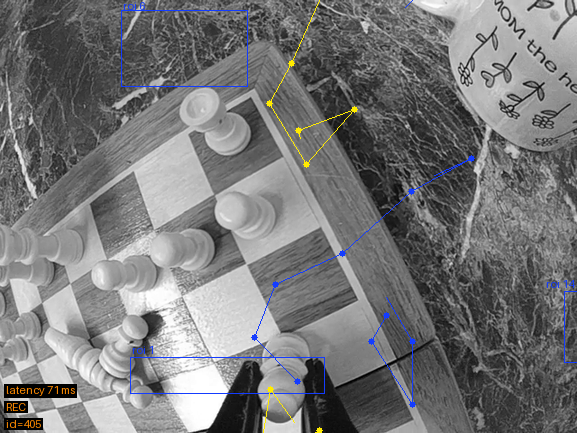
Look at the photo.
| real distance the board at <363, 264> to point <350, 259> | 5 mm |
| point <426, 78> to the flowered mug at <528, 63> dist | 64 mm |
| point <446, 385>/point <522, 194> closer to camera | point <446, 385> |
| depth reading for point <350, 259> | 107 mm |
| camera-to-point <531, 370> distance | 109 mm |
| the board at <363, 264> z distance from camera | 106 mm |
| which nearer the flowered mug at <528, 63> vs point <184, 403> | the flowered mug at <528, 63> |
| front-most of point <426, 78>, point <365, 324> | point <365, 324> |
